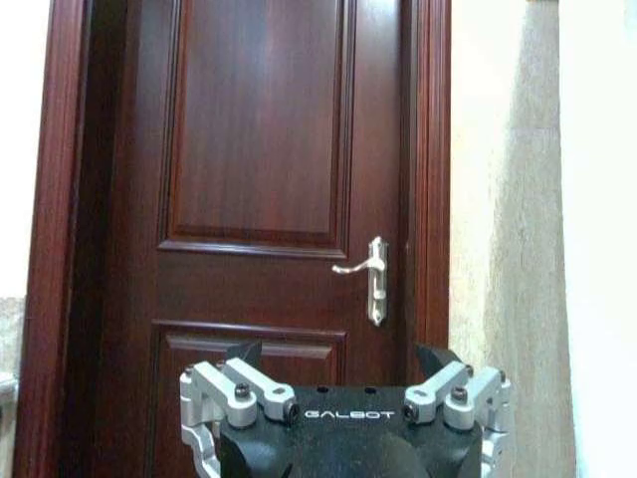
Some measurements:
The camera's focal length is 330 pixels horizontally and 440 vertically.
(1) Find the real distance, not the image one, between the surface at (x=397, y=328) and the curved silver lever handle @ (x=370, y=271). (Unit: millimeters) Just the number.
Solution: 110
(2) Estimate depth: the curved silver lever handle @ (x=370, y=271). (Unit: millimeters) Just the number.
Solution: 729
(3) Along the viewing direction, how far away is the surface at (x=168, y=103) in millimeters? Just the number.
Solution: 763
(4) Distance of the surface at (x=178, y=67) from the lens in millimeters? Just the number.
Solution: 767
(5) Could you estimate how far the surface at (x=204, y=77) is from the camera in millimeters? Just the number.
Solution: 767
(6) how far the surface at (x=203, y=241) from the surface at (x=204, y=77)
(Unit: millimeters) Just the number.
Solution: 292
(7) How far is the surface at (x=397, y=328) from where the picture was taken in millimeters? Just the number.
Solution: 712
